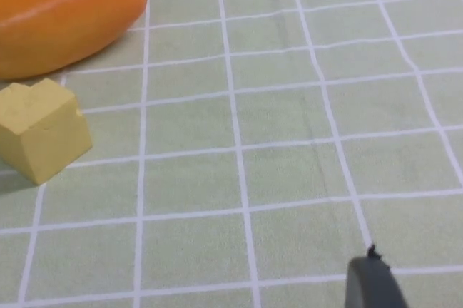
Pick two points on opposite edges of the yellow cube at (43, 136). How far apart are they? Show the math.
Physical span: about 4.7 cm
Edge pixels: (12, 84), (62, 169)
Span in pixels = sqrt((62 - 12)^2 + (169 - 84)^2) = 99 px
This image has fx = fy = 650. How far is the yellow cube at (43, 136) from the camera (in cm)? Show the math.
Distance = focal length * physical span / span in pixels = 650 * 4.7 / 99 = 30.9 cm
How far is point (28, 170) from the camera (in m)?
0.307
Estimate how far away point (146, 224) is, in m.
0.286
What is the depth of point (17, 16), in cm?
34.6
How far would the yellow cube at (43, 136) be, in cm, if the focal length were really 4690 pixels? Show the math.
Distance = focal length * physical span / span in pixels = 4690 * 4.7 / 99 = 222.7 cm
